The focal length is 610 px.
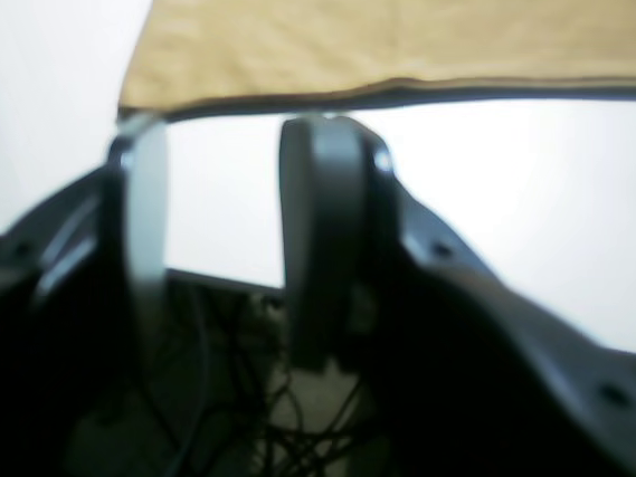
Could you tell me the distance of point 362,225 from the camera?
0.307 ft

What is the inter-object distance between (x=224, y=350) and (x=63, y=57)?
0.751 m

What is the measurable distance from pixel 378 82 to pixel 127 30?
110 millimetres

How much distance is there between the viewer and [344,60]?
0.728ft

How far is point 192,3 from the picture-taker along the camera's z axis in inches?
9.60

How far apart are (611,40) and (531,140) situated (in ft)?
0.167

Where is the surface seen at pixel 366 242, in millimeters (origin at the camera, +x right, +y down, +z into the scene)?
(7, 1, 94)

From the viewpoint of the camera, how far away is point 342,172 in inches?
3.67

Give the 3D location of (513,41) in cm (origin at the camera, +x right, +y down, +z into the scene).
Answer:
(6.8, -7.0, 22.1)

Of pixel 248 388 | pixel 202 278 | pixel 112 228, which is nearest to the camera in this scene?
pixel 112 228

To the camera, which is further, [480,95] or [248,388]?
[248,388]

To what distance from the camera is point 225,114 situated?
0.218 m

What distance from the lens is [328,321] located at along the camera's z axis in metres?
0.097

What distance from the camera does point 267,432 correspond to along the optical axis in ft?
2.904

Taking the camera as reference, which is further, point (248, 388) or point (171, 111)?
point (248, 388)

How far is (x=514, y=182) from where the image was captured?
0.646 ft

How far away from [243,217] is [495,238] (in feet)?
0.253

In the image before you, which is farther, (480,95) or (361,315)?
(480,95)

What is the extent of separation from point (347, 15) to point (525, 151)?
0.281ft

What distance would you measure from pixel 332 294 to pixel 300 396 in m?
0.844

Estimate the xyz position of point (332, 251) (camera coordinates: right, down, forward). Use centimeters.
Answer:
(0.2, 0.2, 9.3)

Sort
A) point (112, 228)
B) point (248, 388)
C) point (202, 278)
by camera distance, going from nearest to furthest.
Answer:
point (112, 228) → point (202, 278) → point (248, 388)

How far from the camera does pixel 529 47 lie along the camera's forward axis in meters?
0.220
